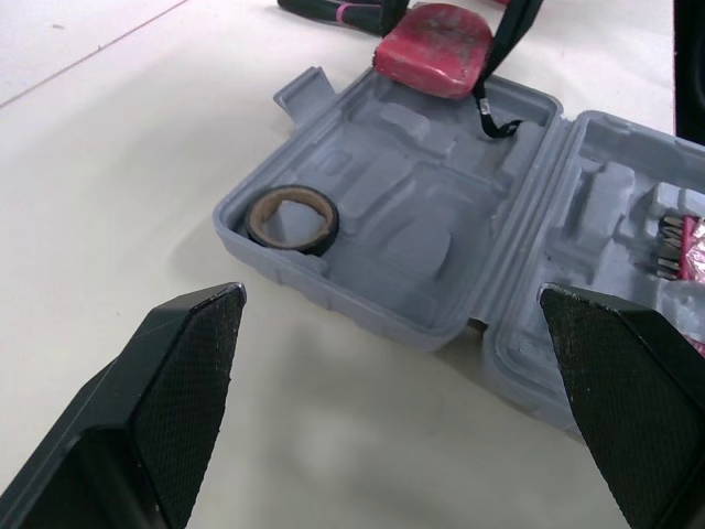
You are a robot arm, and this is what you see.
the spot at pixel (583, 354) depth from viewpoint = 8 centimeters
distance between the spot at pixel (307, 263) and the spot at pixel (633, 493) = 14 centimeters
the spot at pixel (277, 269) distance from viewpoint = 18 centimeters
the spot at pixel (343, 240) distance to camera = 21 centimeters
